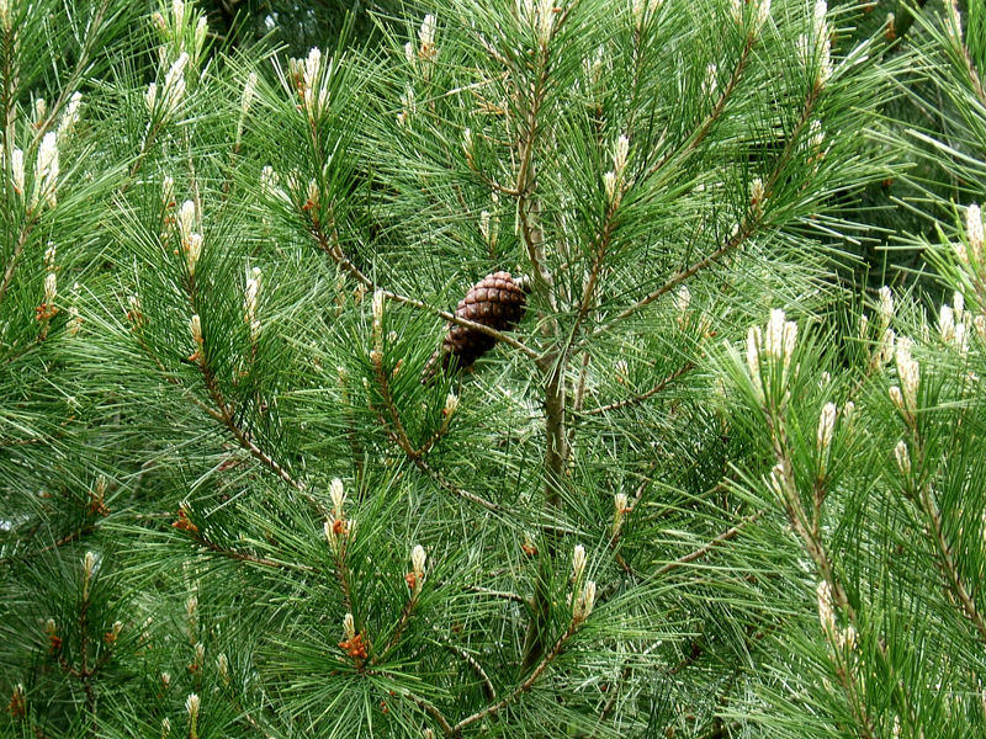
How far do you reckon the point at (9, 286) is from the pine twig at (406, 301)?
Approximately 0.9 ft
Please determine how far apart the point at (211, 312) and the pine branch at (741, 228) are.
Approximately 1.2 ft
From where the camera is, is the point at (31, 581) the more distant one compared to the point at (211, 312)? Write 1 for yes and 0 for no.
1
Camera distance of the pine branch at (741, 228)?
Approximately 4.1 ft
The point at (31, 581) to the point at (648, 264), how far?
Approximately 1.9 ft
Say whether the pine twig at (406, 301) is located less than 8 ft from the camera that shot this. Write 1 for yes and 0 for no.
1
